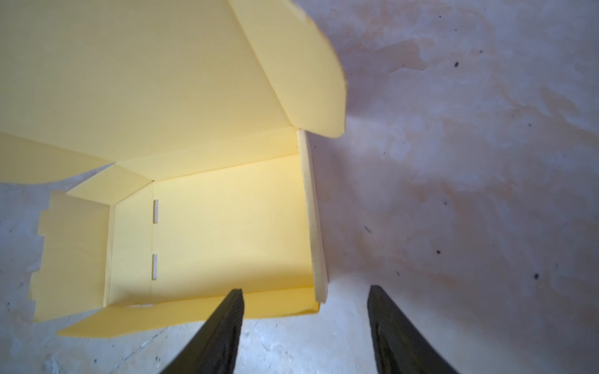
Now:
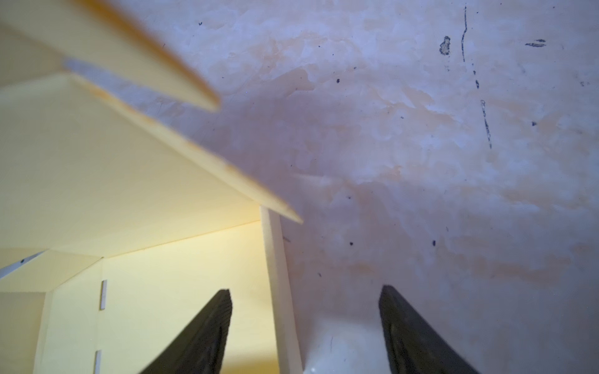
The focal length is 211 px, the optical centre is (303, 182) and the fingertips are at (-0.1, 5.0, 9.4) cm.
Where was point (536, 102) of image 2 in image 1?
out of view
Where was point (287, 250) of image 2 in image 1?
[364, 240]
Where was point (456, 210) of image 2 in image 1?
[574, 247]
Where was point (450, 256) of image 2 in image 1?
[552, 294]
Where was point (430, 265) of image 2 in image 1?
[525, 297]
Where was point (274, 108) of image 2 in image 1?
[374, 84]
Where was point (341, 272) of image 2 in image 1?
[421, 277]
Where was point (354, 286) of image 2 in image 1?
[433, 295]
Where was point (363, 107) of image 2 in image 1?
[483, 103]
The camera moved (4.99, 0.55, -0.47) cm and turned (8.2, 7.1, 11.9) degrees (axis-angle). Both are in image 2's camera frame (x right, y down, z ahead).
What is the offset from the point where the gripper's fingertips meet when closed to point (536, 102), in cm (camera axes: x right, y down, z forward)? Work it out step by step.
In image 1: out of view, so can't triangulate
Estimated depth ≈ 17.3 cm
Right of the camera ≈ 19.2 cm
Down from the camera ≈ -6.2 cm
Offset = (right, down, depth) - fingertips = (19.2, -6.2, 17.3) - (-0.1, 5.0, 9.4) = (19.3, -11.2, 7.9) cm
Would closing now pinch that exact spot? no
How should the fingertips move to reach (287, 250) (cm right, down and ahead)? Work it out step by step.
In image 1: (364, 240)
Lens distortion: small
With the camera's turn undone = (364, 240) rotated by (-8.2, -7.1, -11.9) degrees = (353, 260)
Parallax in x = 353 - 287 = 66 px
Pixels from centre = 353 - 303 = 50 px
Depth = (focal length × move right - pixels from centre × move ahead) / parallax = (211 × 4.99 - 50 × (-0.47)) / 66 = (1052.89 - (-23.5)) / 66 = 1076.39 / 66 = 16.3 cm
Right of the camera ≈ -1.2 cm
Down from the camera ≈ 4.9 cm
Offset = (right, down, depth) - fingertips = (-1.2, 4.9, 16.3) - (-0.1, 5.0, 9.4) = (-1.1, -0.1, 6.9) cm
Would closing now pinch that exact spot? no
